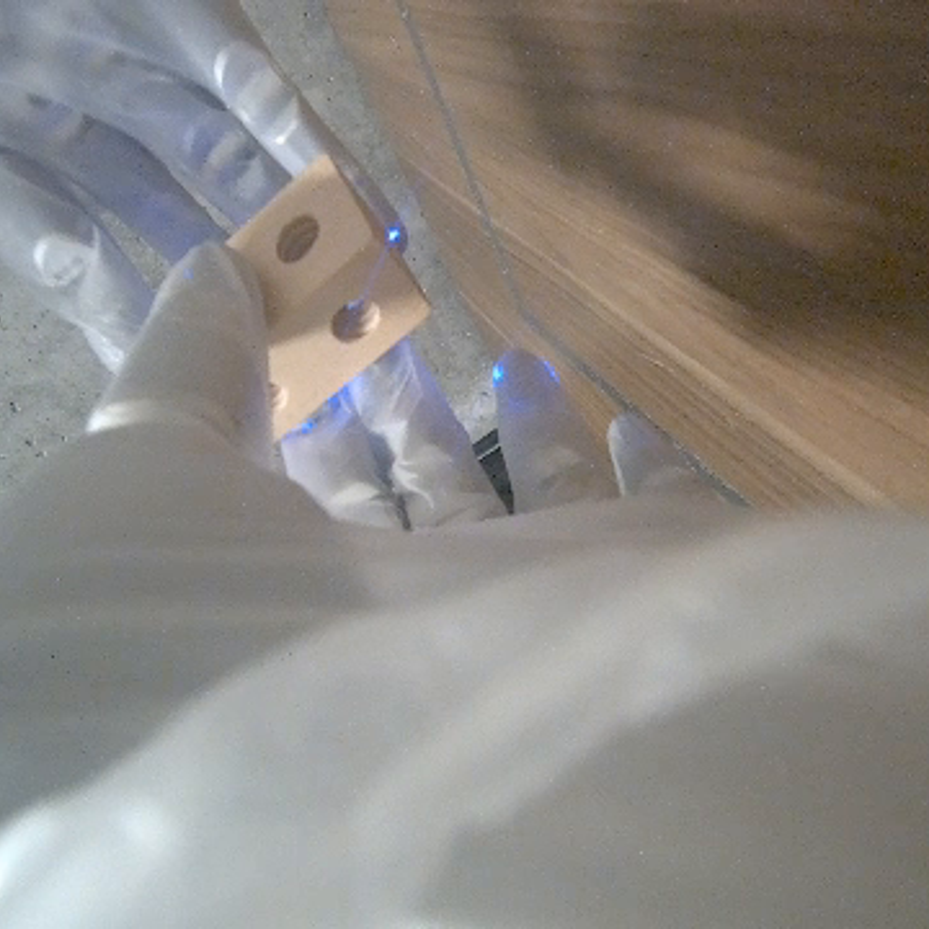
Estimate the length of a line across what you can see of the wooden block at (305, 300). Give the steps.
True size ≈ 3.8 cm
Endpoints: (244, 228), (362, 368)
Size in the image = √((362 − 244)² + (368 − 228)²) = 183 px
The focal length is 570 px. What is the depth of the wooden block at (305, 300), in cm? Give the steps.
Depth = focal length × true size ÷ size in the image = 570 × 3.8 ÷ 183 = 11.8 cm
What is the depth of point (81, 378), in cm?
59.5
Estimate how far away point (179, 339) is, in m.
0.087
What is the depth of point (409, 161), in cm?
54.3
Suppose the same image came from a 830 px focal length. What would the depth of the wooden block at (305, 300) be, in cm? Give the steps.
Depth = focal length × true size ÷ size in the image = 830 × 3.8 ÷ 183 = 17.2 cm
